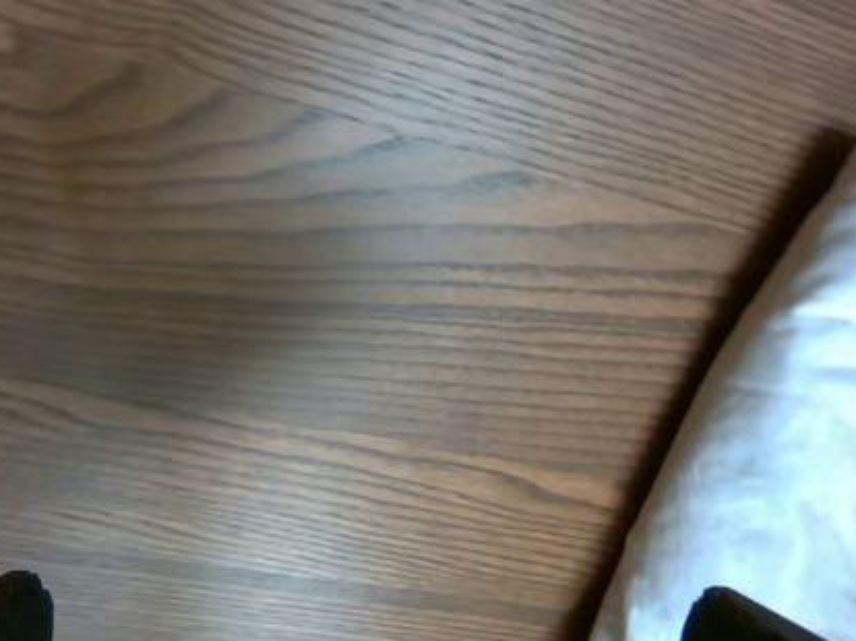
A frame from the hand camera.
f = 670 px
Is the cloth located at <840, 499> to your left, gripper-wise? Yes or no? No.
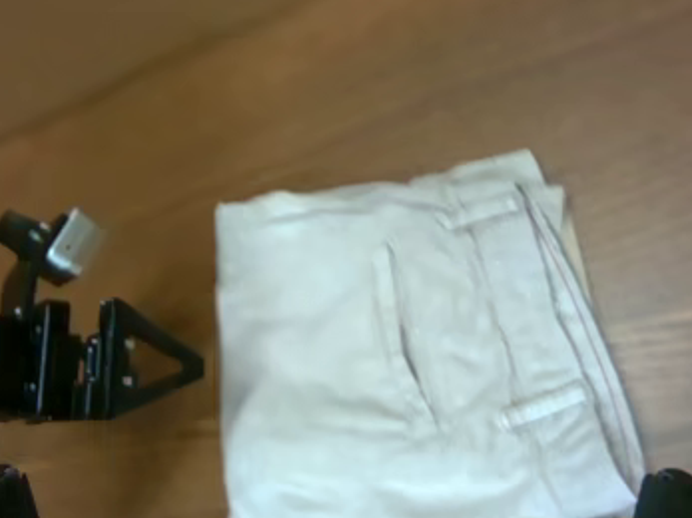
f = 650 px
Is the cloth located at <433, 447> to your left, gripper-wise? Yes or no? No.
